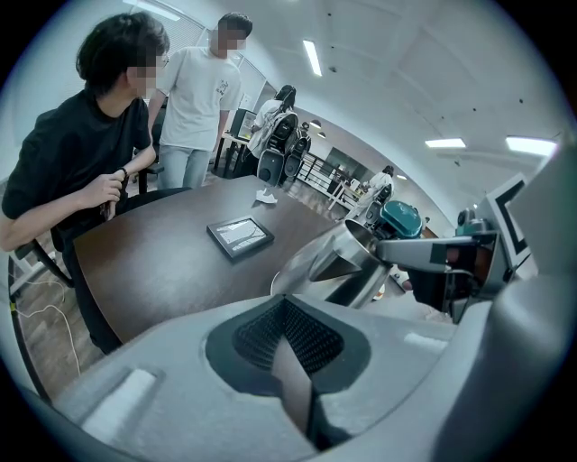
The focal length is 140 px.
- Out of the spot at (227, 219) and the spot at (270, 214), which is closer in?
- the spot at (227, 219)
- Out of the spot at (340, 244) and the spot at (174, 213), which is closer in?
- the spot at (340, 244)
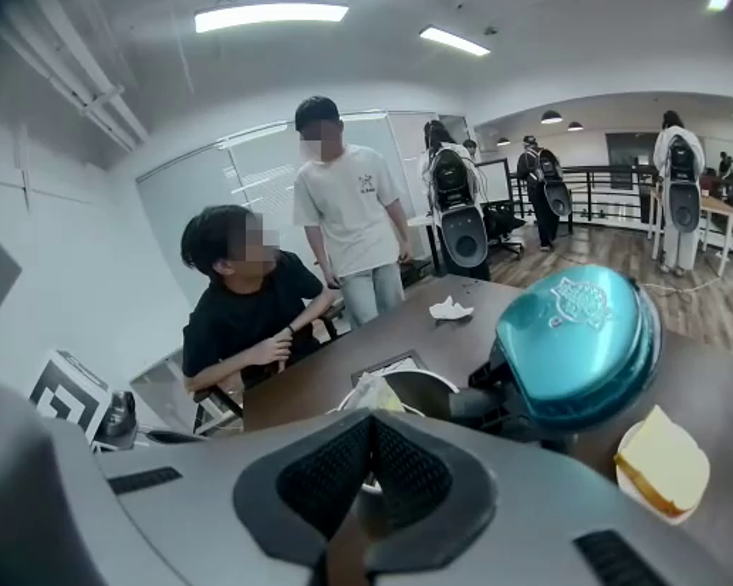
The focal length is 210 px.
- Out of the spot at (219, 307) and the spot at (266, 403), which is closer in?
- the spot at (266, 403)
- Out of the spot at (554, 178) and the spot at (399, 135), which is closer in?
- the spot at (554, 178)
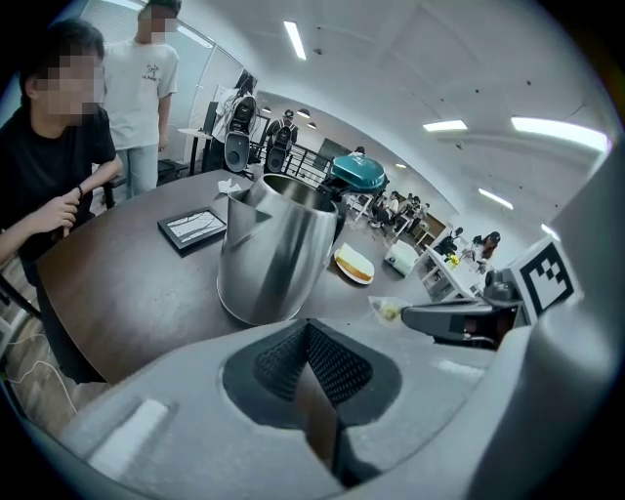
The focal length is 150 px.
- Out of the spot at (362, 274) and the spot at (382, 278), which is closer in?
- the spot at (362, 274)
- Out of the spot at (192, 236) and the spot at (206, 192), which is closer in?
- the spot at (192, 236)
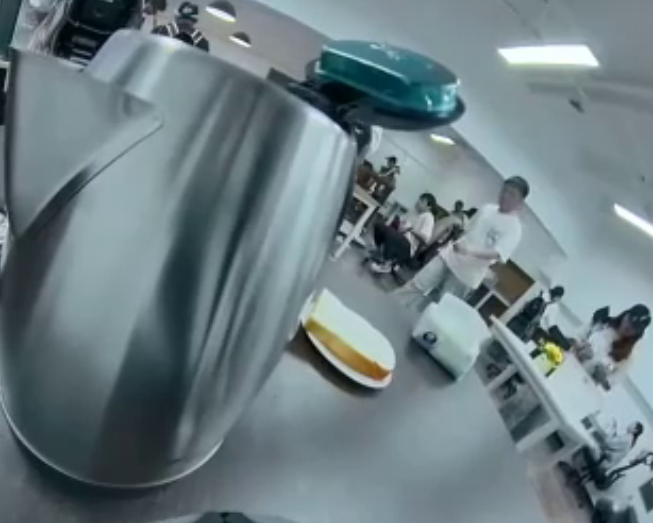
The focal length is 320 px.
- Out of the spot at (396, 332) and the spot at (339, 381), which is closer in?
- the spot at (339, 381)
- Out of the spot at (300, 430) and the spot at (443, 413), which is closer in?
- the spot at (300, 430)
